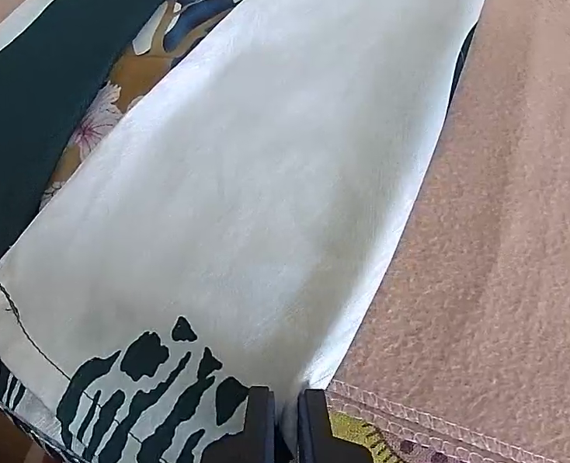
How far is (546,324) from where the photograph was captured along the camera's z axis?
133 mm

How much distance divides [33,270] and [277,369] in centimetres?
8.5

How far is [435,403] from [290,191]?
0.078 m

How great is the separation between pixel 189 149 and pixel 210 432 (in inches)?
3.73

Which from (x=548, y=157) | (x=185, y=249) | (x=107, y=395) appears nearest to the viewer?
(x=107, y=395)

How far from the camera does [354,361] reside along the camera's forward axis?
0.447 feet

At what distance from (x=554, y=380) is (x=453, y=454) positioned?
3.9cm

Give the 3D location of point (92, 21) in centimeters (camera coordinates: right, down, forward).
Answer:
(-9.8, -11.1, 21.8)

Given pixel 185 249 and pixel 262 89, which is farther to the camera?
pixel 262 89

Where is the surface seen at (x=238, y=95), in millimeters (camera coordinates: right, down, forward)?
(-17, -52, 176)

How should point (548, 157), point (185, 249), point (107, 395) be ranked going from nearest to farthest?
1. point (107, 395)
2. point (185, 249)
3. point (548, 157)

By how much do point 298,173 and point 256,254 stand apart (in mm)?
32

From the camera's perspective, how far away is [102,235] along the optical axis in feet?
0.479

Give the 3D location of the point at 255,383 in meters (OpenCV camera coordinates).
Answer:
(-0.007, 0.039, 0.120)

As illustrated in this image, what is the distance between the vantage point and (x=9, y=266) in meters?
0.140

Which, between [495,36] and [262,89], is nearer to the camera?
[262,89]

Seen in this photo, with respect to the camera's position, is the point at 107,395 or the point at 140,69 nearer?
the point at 107,395

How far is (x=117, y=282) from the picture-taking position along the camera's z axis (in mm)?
138

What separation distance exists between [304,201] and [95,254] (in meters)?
0.068

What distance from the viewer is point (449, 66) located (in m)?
0.183

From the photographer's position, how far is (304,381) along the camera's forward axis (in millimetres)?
119

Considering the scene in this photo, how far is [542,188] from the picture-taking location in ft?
0.519

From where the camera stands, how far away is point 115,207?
151 mm
